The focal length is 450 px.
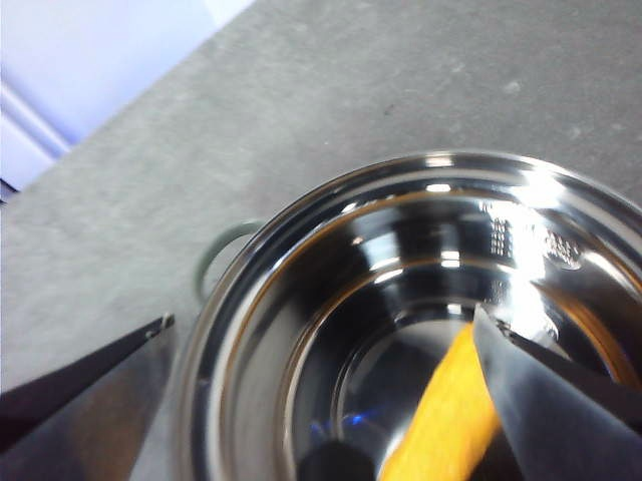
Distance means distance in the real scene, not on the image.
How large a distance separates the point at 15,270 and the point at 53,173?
0.141 meters

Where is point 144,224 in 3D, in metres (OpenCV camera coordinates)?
(-0.196, -0.015, 0.483)

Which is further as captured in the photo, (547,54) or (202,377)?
(547,54)

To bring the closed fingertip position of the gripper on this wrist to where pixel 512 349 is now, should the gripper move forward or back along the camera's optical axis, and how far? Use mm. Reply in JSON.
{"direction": "back", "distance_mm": 22}

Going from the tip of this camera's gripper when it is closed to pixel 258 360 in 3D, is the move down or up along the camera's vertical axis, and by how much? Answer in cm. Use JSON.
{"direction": "down", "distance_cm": 4.3}

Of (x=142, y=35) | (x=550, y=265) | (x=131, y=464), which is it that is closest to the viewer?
(x=131, y=464)

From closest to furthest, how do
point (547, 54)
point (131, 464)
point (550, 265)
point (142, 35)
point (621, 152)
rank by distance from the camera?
point (131, 464)
point (550, 265)
point (621, 152)
point (547, 54)
point (142, 35)

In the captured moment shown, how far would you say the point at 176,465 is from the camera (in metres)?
0.205

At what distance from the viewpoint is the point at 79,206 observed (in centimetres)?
53.1

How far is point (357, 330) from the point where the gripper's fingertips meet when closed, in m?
0.182

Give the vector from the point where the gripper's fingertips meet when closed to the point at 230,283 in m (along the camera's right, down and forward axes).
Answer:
(-0.053, -0.002, 0.112)

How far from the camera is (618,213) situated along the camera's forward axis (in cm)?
20.3

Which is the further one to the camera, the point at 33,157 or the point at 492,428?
the point at 33,157

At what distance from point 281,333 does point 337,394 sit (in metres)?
0.065

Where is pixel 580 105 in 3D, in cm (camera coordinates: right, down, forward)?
(22.1, -11.7, 39.9)

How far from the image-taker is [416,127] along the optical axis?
0.444 m

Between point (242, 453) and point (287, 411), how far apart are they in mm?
56

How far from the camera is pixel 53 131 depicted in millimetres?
1155

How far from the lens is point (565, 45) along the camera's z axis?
44.3cm

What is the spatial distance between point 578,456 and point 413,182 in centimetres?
17.4

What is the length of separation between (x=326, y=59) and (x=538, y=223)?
390 mm

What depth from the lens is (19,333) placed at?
17.83 inches

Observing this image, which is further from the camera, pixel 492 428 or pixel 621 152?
pixel 621 152

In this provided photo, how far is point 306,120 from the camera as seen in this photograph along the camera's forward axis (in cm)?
49.7

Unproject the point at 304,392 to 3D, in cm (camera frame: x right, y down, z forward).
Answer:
(-1.6, 9.9, 29.3)

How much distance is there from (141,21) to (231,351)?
1.116 meters

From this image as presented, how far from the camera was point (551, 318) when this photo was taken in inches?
10.58
